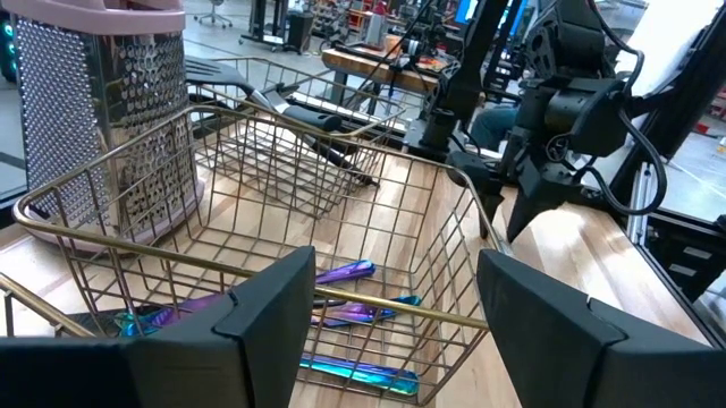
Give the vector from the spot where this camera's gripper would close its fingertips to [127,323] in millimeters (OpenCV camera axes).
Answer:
(-187, 68, 161)

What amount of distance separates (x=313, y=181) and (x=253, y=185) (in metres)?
0.089

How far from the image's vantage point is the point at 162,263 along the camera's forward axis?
330 mm

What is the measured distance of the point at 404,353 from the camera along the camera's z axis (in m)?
0.316

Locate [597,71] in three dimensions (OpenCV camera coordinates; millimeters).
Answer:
(265, -154, 415)

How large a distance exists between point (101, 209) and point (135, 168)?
4.4cm

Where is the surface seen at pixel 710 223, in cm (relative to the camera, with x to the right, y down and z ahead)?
(67.3, 3.4, 70.8)

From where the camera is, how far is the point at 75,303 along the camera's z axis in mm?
286

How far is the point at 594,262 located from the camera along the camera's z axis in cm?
53.6

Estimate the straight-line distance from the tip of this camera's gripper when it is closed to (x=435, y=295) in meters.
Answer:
0.290

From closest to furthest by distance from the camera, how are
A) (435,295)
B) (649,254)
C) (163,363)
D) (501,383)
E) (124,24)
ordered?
(163,363) < (124,24) < (501,383) < (435,295) < (649,254)

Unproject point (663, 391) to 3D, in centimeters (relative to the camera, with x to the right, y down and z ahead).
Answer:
(3.9, 2.4, 4.8)

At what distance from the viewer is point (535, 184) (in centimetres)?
41.2

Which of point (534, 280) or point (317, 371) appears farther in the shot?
point (317, 371)

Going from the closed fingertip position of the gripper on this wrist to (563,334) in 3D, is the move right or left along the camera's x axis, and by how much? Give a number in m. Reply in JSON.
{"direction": "right", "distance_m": 0.027}

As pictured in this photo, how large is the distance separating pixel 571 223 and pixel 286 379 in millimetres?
671

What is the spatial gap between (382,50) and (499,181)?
6.245 ft

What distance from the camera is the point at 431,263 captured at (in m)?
0.412

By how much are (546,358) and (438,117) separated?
67.3cm

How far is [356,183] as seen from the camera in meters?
0.579

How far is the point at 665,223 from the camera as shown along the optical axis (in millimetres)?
705

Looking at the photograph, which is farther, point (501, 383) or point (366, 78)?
point (366, 78)

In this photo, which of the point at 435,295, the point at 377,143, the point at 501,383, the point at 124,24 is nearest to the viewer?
the point at 124,24

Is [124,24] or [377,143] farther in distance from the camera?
[377,143]

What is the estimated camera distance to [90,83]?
0.263 meters

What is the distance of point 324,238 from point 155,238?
0.577 feet

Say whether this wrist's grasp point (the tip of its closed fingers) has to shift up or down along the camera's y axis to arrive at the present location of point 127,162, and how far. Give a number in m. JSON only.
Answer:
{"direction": "up", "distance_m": 0.056}
